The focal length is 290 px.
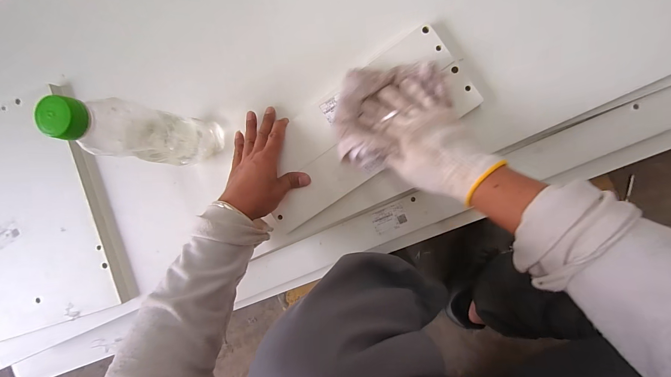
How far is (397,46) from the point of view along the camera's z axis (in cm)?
42.3

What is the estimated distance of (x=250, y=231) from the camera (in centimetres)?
36.5

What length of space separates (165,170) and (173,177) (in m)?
0.017

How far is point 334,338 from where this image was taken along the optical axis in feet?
0.708

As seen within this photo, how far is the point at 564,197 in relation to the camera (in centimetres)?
26.9

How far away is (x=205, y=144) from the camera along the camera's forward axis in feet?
1.504

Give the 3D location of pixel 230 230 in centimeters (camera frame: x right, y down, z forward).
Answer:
(-12.3, 4.9, 34.1)

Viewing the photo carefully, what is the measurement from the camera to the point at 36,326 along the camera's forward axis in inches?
20.29

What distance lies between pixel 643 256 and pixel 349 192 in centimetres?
31.3

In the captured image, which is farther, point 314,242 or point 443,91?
point 314,242

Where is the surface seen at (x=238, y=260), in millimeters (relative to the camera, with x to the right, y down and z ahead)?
(-118, 88, 355)

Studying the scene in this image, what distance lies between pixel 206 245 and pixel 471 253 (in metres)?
0.497

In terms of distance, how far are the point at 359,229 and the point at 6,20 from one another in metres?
0.692

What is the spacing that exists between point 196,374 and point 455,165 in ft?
1.171

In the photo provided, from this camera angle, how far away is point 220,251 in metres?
0.333

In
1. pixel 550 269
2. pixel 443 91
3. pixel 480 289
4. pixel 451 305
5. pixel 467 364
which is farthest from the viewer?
pixel 467 364

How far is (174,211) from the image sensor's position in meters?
0.486

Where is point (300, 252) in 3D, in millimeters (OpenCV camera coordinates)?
(-62, 114, 513)

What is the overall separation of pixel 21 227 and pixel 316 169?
542mm

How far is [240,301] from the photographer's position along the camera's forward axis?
0.507 metres

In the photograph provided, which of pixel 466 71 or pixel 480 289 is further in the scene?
pixel 480 289

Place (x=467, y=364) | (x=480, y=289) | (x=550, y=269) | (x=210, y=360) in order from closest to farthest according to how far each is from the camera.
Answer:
(x=550, y=269)
(x=210, y=360)
(x=480, y=289)
(x=467, y=364)

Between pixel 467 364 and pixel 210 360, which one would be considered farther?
pixel 467 364
